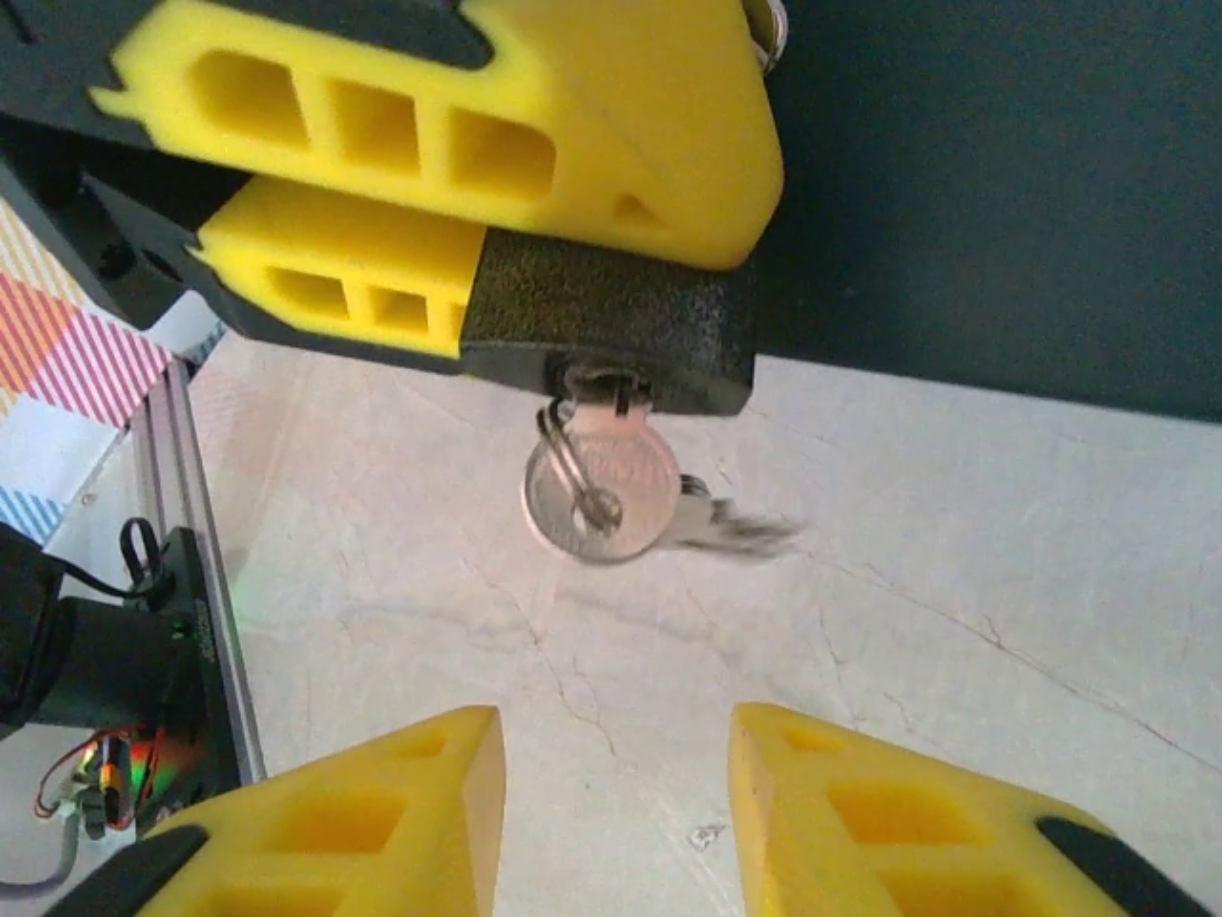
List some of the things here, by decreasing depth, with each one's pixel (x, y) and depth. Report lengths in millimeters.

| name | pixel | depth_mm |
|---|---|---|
| colorful patterned fabric | [73, 375] | 598 |
| metal key ring | [600, 509] | 85 |
| silver key | [602, 486] | 85 |

